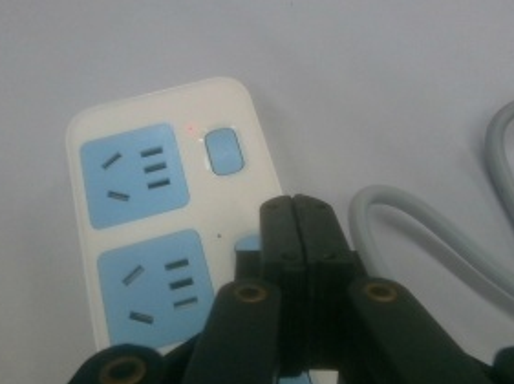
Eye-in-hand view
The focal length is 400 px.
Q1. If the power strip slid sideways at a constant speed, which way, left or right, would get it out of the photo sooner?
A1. left

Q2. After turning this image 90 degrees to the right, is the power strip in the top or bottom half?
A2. top

